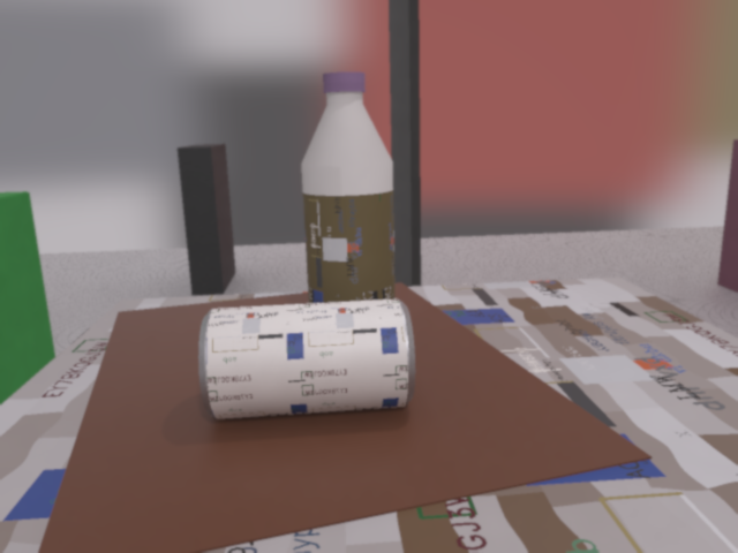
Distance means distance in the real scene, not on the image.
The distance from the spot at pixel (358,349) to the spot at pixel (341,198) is 0.126 meters.
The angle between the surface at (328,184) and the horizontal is 90 degrees.
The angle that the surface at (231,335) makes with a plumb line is 48 degrees.
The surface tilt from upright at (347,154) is 27 degrees.
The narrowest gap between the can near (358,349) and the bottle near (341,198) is 0.039 meters.
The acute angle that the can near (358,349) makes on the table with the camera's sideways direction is 5 degrees.
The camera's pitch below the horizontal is 14 degrees.
